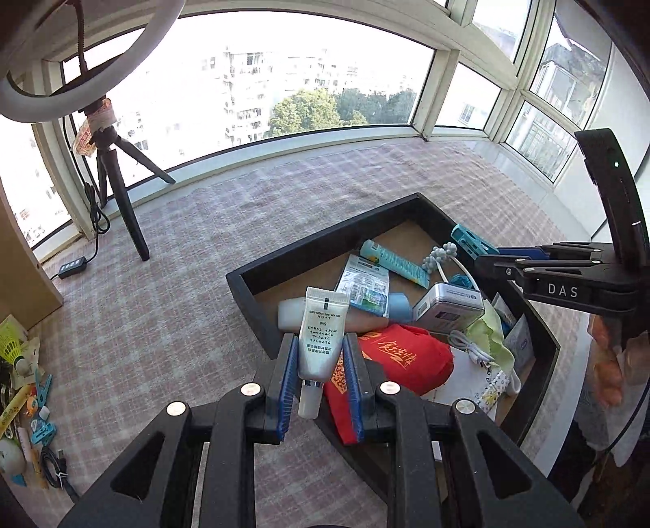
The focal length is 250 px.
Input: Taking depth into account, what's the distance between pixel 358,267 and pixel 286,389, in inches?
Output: Just about 8.8 in.
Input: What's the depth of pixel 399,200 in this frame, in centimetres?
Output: Depth: 34.6 cm.
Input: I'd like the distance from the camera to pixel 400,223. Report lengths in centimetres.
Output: Looks like 38.3 cm.
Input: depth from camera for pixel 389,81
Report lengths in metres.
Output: Approximately 0.479 m.
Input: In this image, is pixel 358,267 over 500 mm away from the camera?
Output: Nope.
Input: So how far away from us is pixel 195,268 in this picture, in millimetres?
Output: I'd say 287 mm.
